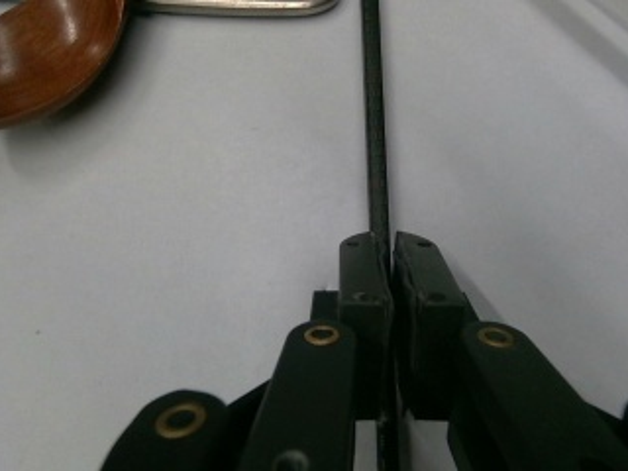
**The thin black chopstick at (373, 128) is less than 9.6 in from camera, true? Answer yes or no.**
Yes.

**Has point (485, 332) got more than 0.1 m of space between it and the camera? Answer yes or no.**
No.

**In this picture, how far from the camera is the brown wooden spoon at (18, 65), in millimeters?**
About 132 mm.

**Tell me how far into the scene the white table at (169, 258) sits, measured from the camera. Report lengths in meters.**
About 0.119 m.

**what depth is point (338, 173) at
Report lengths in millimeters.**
About 122 mm.

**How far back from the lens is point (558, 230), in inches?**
About 4.3 in.

